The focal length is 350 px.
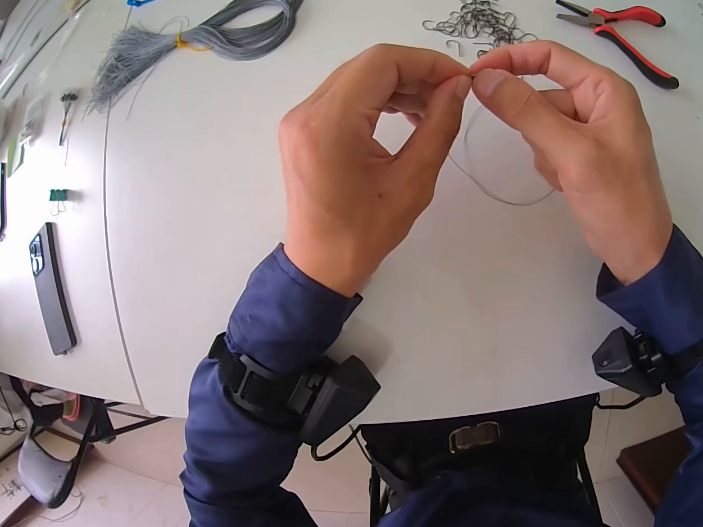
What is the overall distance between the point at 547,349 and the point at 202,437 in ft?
0.839

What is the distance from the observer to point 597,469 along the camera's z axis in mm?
882

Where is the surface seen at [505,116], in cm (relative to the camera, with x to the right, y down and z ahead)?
(6.7, -6.8, 13.3)

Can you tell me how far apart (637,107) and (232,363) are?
0.850 feet

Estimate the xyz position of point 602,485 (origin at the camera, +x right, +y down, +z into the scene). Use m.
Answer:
(0.976, 0.888, 0.881)

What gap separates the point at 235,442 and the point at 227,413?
0.070ft

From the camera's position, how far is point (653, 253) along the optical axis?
116 millimetres

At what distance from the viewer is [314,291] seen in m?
0.173

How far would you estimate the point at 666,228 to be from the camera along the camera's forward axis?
0.113 metres

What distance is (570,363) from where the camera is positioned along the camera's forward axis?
210 millimetres

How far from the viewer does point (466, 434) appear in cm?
35.4

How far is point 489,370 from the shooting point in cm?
22.3

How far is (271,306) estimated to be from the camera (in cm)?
18.0

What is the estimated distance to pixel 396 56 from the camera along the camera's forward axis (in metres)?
0.119

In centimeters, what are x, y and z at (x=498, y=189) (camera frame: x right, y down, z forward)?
(9.5, -5.0, 20.8)

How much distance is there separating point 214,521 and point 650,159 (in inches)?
14.38

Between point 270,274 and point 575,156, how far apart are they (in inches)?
6.28
